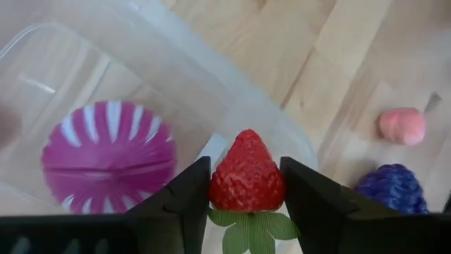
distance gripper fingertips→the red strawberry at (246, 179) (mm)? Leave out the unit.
24
